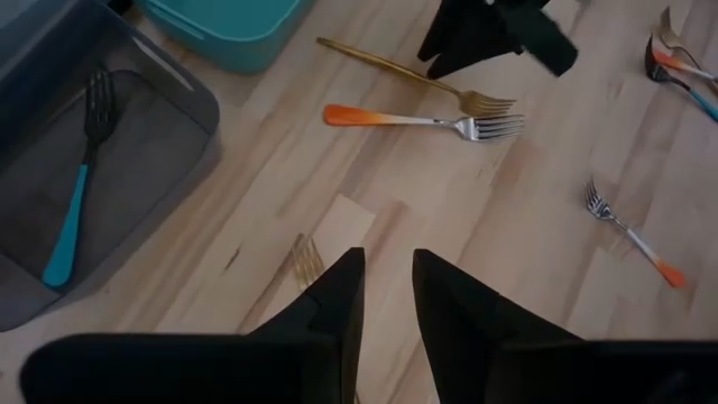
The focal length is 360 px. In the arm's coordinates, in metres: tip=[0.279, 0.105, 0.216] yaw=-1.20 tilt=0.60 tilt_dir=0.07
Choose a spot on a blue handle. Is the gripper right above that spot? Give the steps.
Blue handle: at (58, 269)
Going straight down, the gripper lands at: (324, 281)
Gap right in the image: about -0.206 m
Gap up in the image: about 0.007 m
Image right, in the arm's axes = (cos(yaw), sin(yaw)) = (cos(-1.20), sin(-1.20)) = (0.362, -0.932)
Image up, in the arm's axes = (-sin(yaw), cos(yaw)) = (0.932, 0.362)
Move = gap right * image right + gap up * image up = -0.206 * (0.362, -0.932) + 0.007 * (0.932, 0.362) = (-0.068, 0.195) m
Goal = tip + move = (0.279, 0.105) + (-0.068, 0.195) = (0.211, 0.300) m
Length of the move = sqrt((-0.068)^2 + 0.195^2) = 0.207 m
Lined up (within 0.02 m)? 0.207 >= 0.02, so no
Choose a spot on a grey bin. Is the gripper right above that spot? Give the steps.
Grey bin: at (63, 37)
Going straight down, the gripper lands at: (324, 281)
Gap right in the image: about -0.200 m
Gap up in the image: about 0.172 m
Image right, in the arm's axes = (cos(yaw), sin(yaw)) = (cos(-1.20), sin(-1.20)) = (0.362, -0.932)
Image up, in the arm's axes = (-sin(yaw), cos(yaw)) = (0.932, 0.362)
Move = gap right * image right + gap up * image up = -0.200 * (0.362, -0.932) + 0.172 * (0.932, 0.362) = (0.088, 0.249) m
Goal = tip + move = (0.279, 0.105) + (0.088, 0.249) = (0.367, 0.354) m
Length of the move = sqrt(0.088^2 + 0.249^2) = 0.264 m
Lined up (within 0.02 m)? 0.264 >= 0.02, so no
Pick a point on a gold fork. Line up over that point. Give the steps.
Gold fork: at (479, 106)
Going straight down, the gripper lands at: (324, 281)
Gap right in the image: about 0.164 m
Gap up in the image: about 0.184 m
Image right, in the arm's axes = (cos(yaw), sin(yaw)) = (cos(-1.20), sin(-1.20)) = (0.362, -0.932)
Image up, in the arm's axes = (-sin(yaw), cos(yaw)) = (0.932, 0.362)
Move = gap right * image right + gap up * image up = 0.164 * (0.362, -0.932) + 0.184 * (0.932, 0.362) = (0.231, -0.086) m
Goal = tip + move = (0.279, 0.105) + (0.231, -0.086) = (0.510, 0.019) m
Length of the move = sqrt(0.231^2 + (-0.086)^2) = 0.246 m
Lined up already (within 0.02 m)? 0.246 >= 0.02, so no
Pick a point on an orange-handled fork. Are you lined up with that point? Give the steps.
Orange-handled fork: at (597, 205)
Going straight down, the gripper lands at: (324, 281)
Gap right in the image: about 0.306 m
Gap up in the image: about 0.081 m
Image right, in the arm's axes = (cos(yaw), sin(yaw)) = (cos(-1.20), sin(-1.20)) = (0.362, -0.932)
Image up, in the arm's axes = (-sin(yaw), cos(yaw)) = (0.932, 0.362)
Move = gap right * image right + gap up * image up = 0.306 * (0.362, -0.932) + 0.081 * (0.932, 0.362) = (0.186, -0.256) m
Goal = tip + move = (0.279, 0.105) + (0.186, -0.256) = (0.465, -0.151) m
Length of the move = sqrt(0.186^2 + (-0.256)^2) = 0.316 m
Lined up (within 0.02 m)? 0.316 >= 0.02, so no
